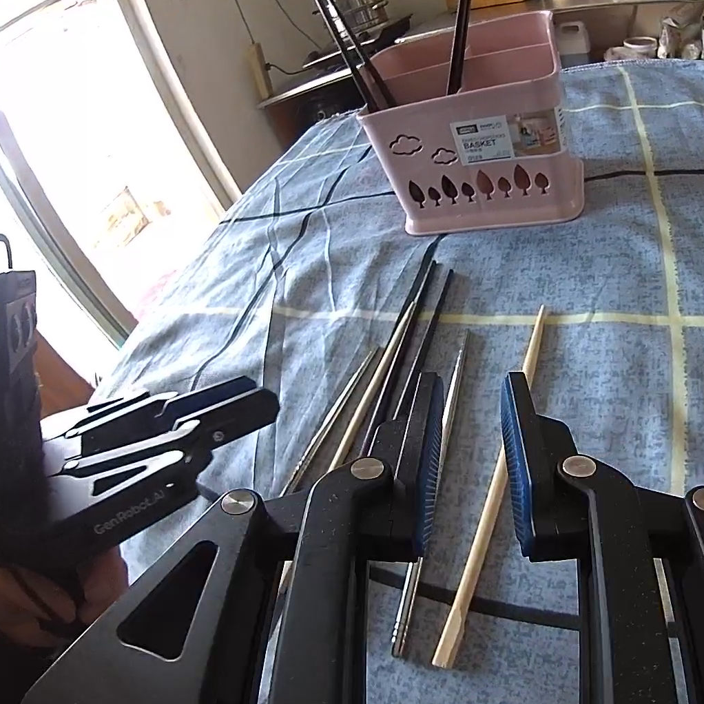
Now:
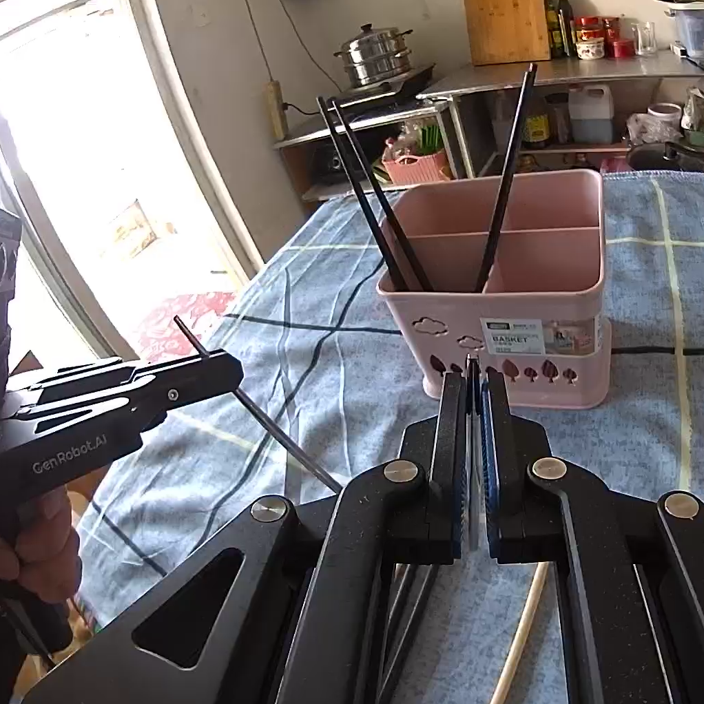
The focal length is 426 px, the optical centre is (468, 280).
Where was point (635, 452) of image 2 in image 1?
[615, 245]
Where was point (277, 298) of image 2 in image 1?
[267, 198]
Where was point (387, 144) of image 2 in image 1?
hidden
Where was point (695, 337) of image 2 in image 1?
[665, 162]
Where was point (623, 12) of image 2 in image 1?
out of view
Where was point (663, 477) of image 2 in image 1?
[647, 262]
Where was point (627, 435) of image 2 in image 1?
[605, 233]
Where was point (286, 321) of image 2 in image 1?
[275, 212]
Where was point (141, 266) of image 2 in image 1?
[136, 250]
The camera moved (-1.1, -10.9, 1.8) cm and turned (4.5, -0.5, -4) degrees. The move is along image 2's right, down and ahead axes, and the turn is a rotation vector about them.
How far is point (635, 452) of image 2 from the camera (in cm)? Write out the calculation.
In image 1: (615, 245)
Lens distortion: too large to triangulate
Depth: about 24.9 cm
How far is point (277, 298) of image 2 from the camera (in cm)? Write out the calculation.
In image 1: (267, 198)
Lens distortion: too large to triangulate
Depth: about 50.4 cm
